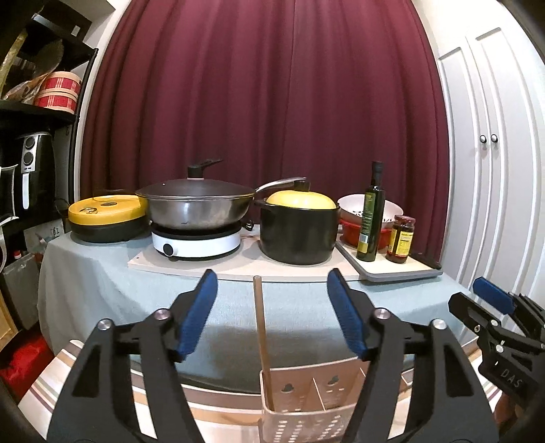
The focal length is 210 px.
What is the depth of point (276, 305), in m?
0.40
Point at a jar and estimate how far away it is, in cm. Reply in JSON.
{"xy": [404, 225], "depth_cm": 49.2}
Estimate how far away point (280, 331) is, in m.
0.37
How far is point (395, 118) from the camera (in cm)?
77.0
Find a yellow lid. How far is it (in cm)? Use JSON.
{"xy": [294, 199], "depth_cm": 50.9}
